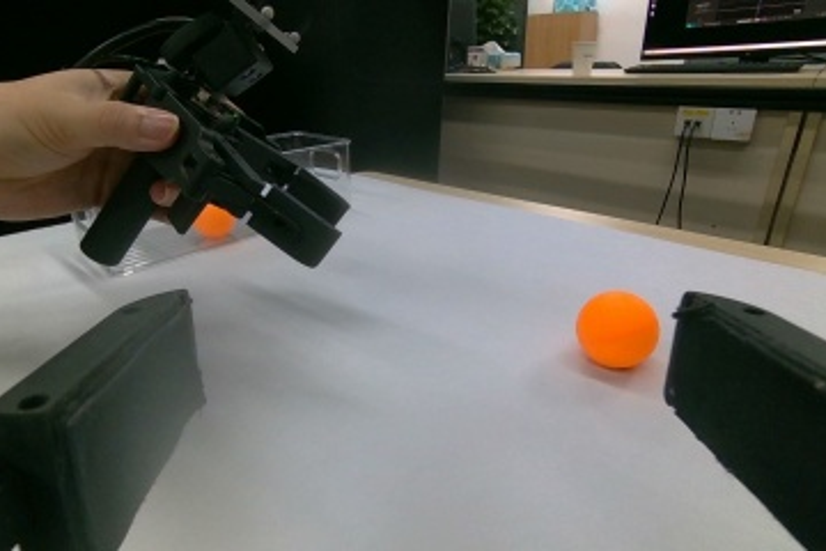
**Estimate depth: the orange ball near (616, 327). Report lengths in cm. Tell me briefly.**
Close to 24.4 centimeters.

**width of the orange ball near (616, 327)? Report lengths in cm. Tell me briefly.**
3.6 centimeters or so.

